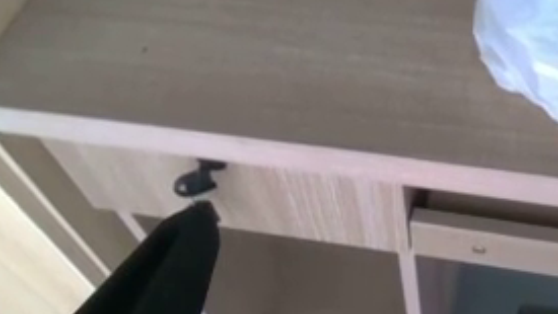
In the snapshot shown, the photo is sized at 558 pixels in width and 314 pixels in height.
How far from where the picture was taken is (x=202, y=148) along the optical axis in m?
0.464

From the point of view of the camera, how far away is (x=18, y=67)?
52.1 centimetres

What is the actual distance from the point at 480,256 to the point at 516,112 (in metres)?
0.137

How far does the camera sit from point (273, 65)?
0.476 metres

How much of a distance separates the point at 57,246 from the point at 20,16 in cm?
20.1

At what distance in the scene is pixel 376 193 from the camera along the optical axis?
0.466 m

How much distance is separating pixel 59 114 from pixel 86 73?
0.037 metres

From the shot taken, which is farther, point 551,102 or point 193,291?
point 551,102

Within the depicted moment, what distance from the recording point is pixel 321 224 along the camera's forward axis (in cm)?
52.2

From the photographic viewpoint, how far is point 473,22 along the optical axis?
1.419 feet

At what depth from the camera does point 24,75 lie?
515 mm

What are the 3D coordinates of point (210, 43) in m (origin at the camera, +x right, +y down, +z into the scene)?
(-0.046, -0.078, 0.500)

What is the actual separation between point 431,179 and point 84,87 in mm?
247

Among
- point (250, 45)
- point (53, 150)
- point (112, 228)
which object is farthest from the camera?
point (112, 228)

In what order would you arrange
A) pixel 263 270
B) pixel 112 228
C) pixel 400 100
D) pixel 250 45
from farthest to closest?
pixel 263 270 → pixel 112 228 → pixel 250 45 → pixel 400 100

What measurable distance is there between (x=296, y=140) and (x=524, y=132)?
0.471ft

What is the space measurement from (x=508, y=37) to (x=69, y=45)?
0.317 m

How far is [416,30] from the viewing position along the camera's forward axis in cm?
47.2

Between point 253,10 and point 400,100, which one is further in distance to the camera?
point 253,10

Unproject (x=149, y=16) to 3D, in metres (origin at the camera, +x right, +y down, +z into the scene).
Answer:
(-0.091, -0.100, 0.530)

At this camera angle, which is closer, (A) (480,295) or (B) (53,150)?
(B) (53,150)

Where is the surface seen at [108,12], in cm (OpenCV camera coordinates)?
(-12.2, -10.4, 54.1)

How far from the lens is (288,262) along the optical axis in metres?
1.031
